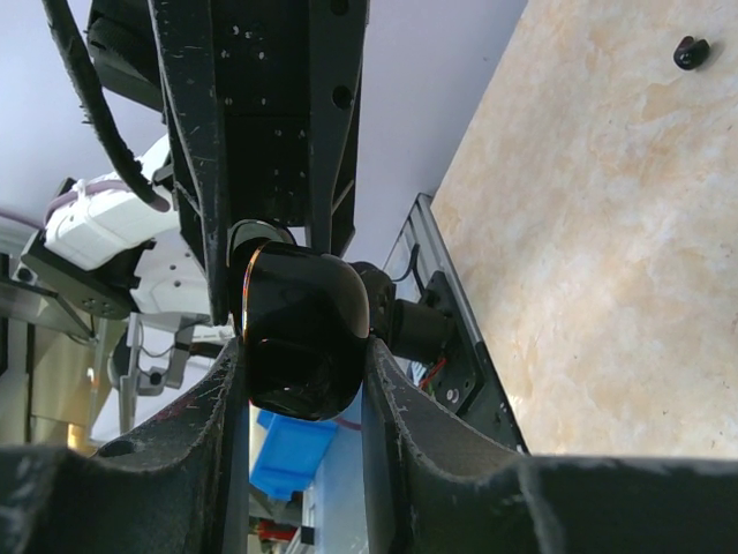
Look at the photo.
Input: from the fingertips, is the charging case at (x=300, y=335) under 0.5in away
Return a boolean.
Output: False
